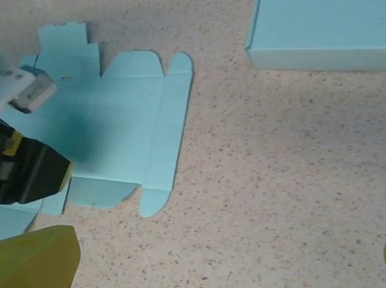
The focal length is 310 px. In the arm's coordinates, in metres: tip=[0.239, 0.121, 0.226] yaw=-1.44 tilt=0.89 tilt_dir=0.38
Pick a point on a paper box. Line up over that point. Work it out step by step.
Paper box: at (126, 119)
Going straight down, the gripper lands at: (299, 249)
Error right in the image ≈ -0.202 m
Error up in the image ≈ 0.158 m
Image right, in the arm's axes = (cos(yaw), sin(yaw)) = (cos(-1.44), sin(-1.44)) = (0.130, -0.991)
Image up, in the arm's axes = (-sin(yaw), cos(yaw)) = (0.991, 0.130)
Move = error right × image right + error up × image up = -0.202 × (0.130, -0.991) + 0.158 × (0.991, 0.130) = (0.130, 0.221) m
New position = tip + move = (0.239, 0.121) + (0.130, 0.221) = (0.369, 0.342) m
Distance to move = √(0.130² + 0.221²) = 0.256 m
Lined up to begin with (within 0.02 m)? 0.256 ≥ 0.02, so no
